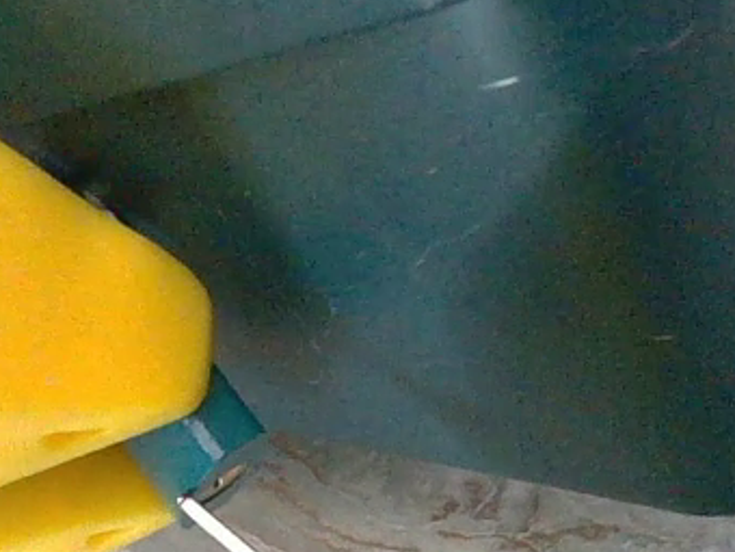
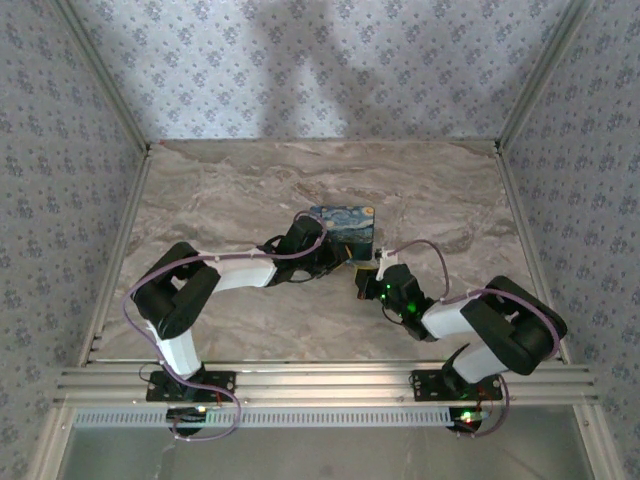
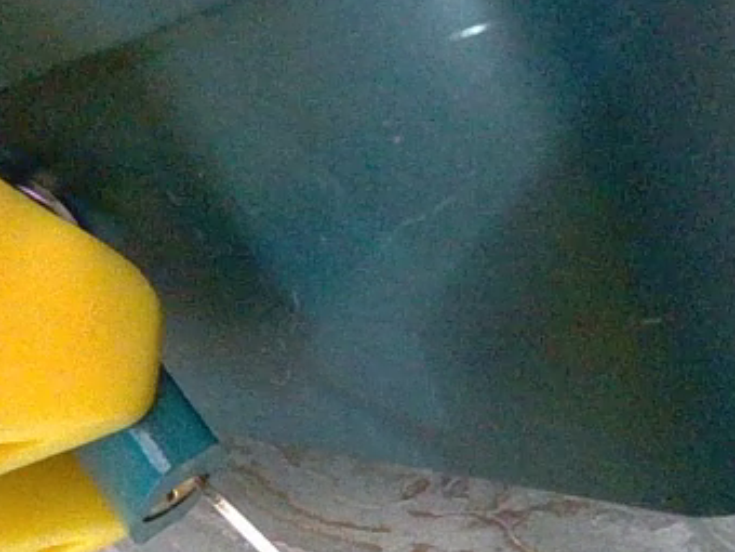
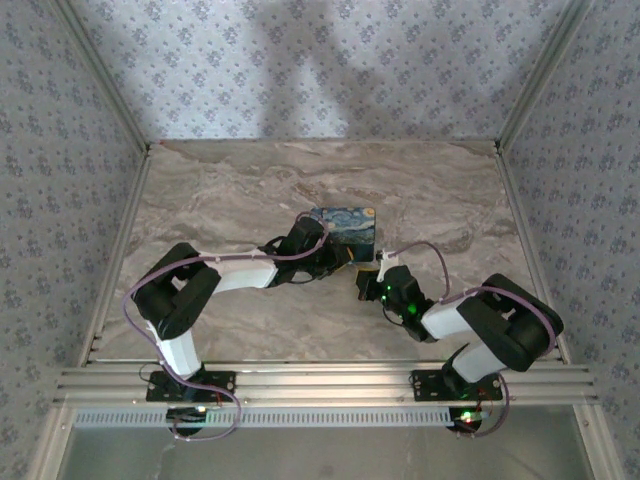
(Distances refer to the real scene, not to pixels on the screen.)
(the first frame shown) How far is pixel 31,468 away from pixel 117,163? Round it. 3 cm or so.
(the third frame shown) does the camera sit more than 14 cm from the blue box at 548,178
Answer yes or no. no
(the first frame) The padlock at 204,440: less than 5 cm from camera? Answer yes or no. no
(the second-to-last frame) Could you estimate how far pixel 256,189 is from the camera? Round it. Somewhere near 8 cm.
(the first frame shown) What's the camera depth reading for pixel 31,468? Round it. About 8 cm from the camera.
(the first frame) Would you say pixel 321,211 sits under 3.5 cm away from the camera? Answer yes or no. no
